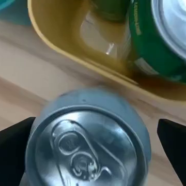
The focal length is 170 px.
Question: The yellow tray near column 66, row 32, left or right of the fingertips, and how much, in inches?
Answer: Left 1.0 in

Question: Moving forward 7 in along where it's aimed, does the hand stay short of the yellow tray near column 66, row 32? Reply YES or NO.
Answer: NO

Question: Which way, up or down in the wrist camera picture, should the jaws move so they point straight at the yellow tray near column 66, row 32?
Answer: Up

